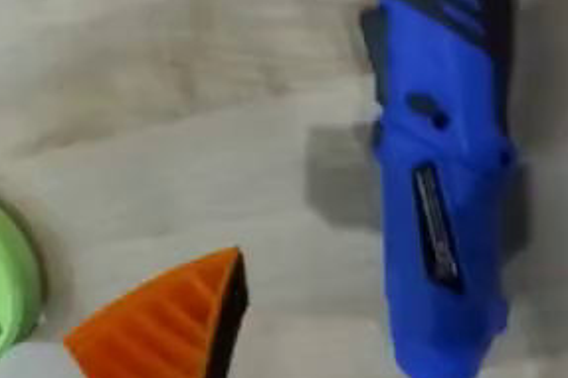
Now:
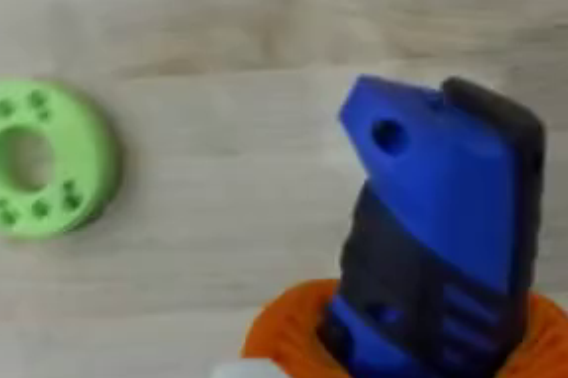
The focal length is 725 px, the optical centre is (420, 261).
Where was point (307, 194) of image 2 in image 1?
[276, 266]
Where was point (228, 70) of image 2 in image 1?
[144, 126]
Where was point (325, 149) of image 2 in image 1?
[284, 209]
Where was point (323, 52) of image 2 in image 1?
[259, 83]
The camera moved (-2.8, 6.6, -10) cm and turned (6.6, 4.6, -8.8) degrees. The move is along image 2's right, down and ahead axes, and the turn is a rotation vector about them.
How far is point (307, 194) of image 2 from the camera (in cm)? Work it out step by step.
Match in image 1: (276, 266)
Lens distortion: small
Corrected for the turn = (276, 266) rotated by (-6.6, -4.6, 8.8) degrees = (208, 323)
Disparity in y = 323 − 194 = 129 px
Pixels from centre = 323 − 261 = 62 px
Depth = (focal length × move down − pixels from centre × move ahead) / disparity = (725 × 6.6 − 62 × (-10)) / 129 = (4785 − (-620)) / 129 = 5405 / 129 = 41.9 cm
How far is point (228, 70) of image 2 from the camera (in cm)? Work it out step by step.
Match in image 1: (144, 126)
Lens distortion: small
Corrected for the turn = (144, 126) rotated by (-6.6, -4.6, 8.8) degrees = (99, 162)
Disparity in x = 99 − 228 = -129 px
Pixels from centre = 99 − 420 = -321 px
Depth = (focal length × move right − pixels from centre × move ahead) / disparity = (725 × (-2.8) − (-321) × (-10)) / (-129) = (-2030 − 3210) / (-129) = -5240 / (-129) = 40.6 cm
